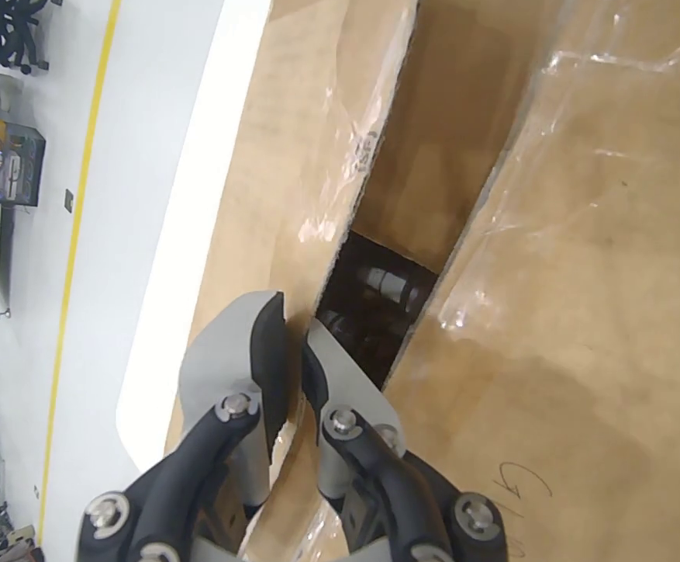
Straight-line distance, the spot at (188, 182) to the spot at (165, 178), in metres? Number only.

1.181

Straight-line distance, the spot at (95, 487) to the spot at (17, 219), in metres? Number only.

1.986

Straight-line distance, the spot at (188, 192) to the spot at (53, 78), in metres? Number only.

2.402

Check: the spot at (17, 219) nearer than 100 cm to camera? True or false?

false

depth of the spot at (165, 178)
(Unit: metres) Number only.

1.485

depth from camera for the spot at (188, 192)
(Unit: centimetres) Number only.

46.5

